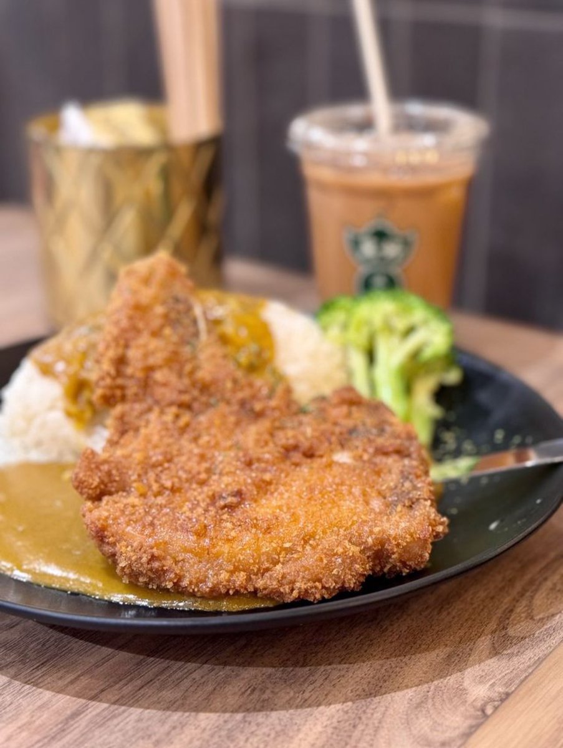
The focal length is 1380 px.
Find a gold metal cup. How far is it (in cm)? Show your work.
Location: (120, 212)
Edges: (40, 227), (220, 191)
Size in pixels = √((220 − 40)² + (227 − 191)²) = 184 px
Actual size ≈ 8.9 cm
Distance from the camera = focal length × actual size ÷ size in pixels = 1380 × 8.9 ÷ 184 = 66.8 cm
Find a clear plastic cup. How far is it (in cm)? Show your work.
Location: (388, 194)
Edges: (376, 287), (398, 103)
Size in pixels = √((398 − 376)² + (287 − 103)²) = 185 px
Actual size ≈ 8.8 cm
Distance from the camera = focal length × actual size ÷ size in pixels = 1380 × 8.8 ÷ 185 = 65.6 cm
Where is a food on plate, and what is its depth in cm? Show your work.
Location: (240, 463)
Edges: (96, 376), (417, 568)
Size in pixels = √((417 − 96)² + (568 − 376)²) = 374 px
Actual size ≈ 12.8 cm
Distance from the camera = focal length × actual size ÷ size in pixels = 1380 × 12.8 ÷ 374 = 47.2 cm
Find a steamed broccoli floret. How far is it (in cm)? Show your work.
Location: (394, 351)
Edges: (350, 296), (441, 414)
Size in pixels = √((441 − 350)² + (414 − 296)²) = 149 px
Actual size ≈ 6.6 cm
Distance from the camera = focal length × actual size ÷ size in pixels = 1380 × 6.6 ÷ 149 = 61.1 cm
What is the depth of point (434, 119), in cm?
68.3
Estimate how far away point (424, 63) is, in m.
0.745
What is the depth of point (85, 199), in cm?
66.2
